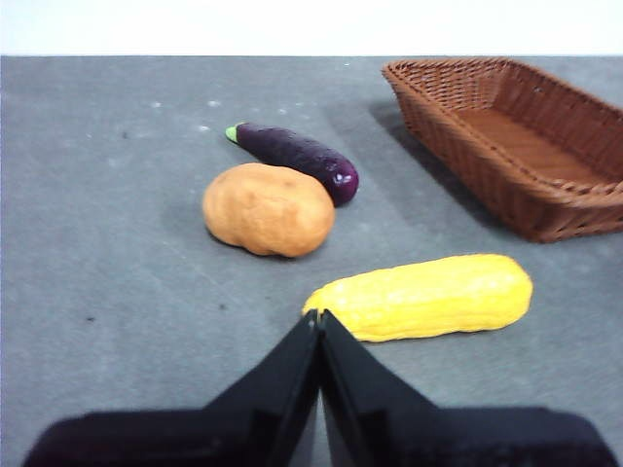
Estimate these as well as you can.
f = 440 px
sideways + vertical offset from gripper axis to the small dark purple eggplant
(in inches)
0.7in left and 0.0in up
The long bumpy yellow cob, relative to the gripper: left side or right side?
A: left
B: right
B
Lateral offset, tool tip to the brown wicker basket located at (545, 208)?
A: 6.2in right
B: 6.2in left
A
if the hand moves 2in straight ahead, does it still fall short of the long bumpy yellow cob
A: No
B: Yes
B
Tell me the along-axis distance from the gripper's tips to the small dark purple eggplant.
A: 10.1in
B: 19.9in
A
Along the gripper's pointing direction, would the brown wicker basket lie beyond a 3in advance?
A: No
B: Yes
B
